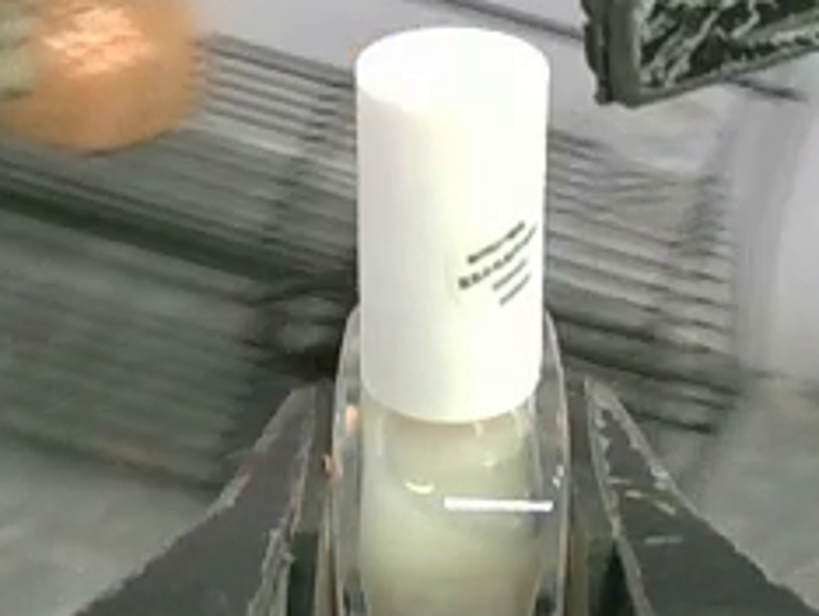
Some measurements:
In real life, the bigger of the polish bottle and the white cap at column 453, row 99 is the polish bottle.
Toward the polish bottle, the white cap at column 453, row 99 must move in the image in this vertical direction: down.
